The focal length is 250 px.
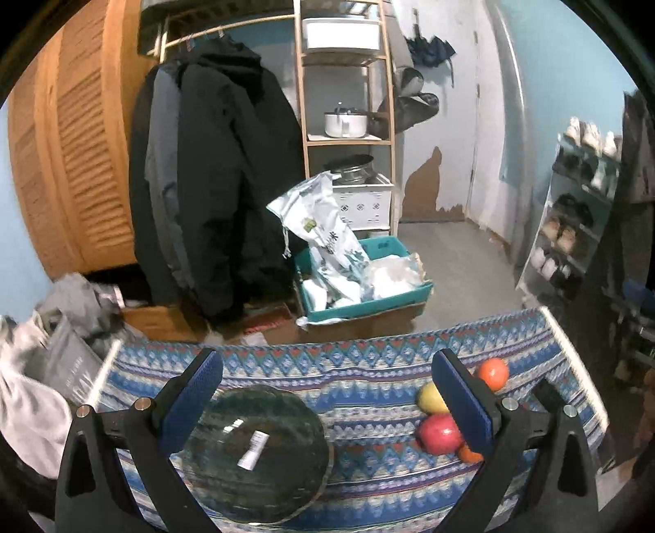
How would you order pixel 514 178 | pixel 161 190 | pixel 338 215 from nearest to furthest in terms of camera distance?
pixel 161 190 → pixel 338 215 → pixel 514 178

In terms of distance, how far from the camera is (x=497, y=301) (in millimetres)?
1068

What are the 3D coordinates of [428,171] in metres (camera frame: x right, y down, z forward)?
(0.723, -0.737, 1.548)

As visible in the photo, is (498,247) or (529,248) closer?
(529,248)

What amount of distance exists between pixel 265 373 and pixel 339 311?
23.8cm

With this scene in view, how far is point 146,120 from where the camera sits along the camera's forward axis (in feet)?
1.401

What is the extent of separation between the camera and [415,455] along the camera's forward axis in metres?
0.303

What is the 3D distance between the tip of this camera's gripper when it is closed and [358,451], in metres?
0.288

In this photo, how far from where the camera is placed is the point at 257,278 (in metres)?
0.728

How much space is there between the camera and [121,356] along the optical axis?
434mm

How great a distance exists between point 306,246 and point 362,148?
1.781 ft

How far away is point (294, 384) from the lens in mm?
430

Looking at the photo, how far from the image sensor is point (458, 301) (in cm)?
109.2

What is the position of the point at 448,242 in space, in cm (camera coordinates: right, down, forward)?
(82.5, -23.0, 153.3)

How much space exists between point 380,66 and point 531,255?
1138mm

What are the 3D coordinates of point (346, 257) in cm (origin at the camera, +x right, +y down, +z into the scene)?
(5.6, -5.2, 67.4)

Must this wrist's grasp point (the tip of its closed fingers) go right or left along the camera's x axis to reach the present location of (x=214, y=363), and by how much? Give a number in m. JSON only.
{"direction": "left", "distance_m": 0.048}

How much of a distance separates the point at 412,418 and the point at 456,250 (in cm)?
135.8

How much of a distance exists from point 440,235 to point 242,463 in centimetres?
171.1

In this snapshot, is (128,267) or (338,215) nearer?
(338,215)

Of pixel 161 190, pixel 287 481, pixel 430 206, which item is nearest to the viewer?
pixel 287 481

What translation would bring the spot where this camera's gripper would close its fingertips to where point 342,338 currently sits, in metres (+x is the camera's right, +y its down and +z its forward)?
(0.047, 0.134, 0.540)

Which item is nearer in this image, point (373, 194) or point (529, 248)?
point (373, 194)

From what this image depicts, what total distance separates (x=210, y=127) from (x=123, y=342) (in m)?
0.564

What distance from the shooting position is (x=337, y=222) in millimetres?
719

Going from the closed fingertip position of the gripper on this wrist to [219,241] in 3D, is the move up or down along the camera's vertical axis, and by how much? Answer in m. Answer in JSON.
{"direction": "up", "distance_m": 0.120}

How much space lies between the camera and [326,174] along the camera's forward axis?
64.3 centimetres
